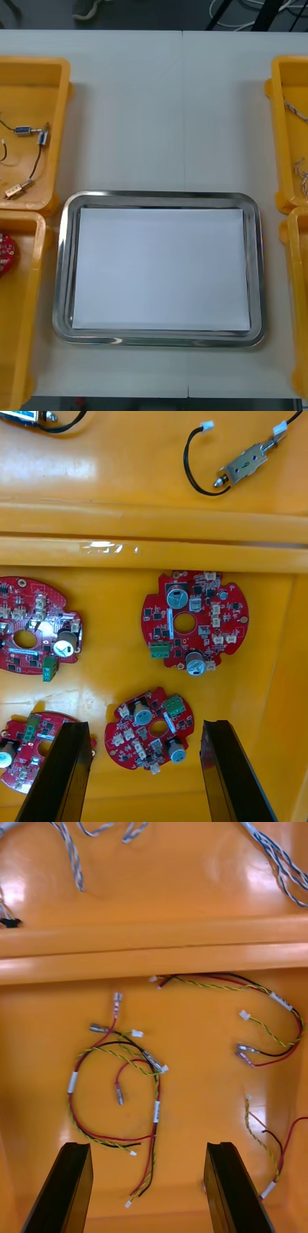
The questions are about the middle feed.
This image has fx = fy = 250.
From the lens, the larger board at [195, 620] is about 218 millimetres away.
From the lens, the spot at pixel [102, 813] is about 276 millimetres away.
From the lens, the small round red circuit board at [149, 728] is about 246 millimetres away.
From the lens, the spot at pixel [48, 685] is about 229 millimetres away.
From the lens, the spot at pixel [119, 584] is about 207 millimetres away.
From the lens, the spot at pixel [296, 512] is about 204 millimetres away.
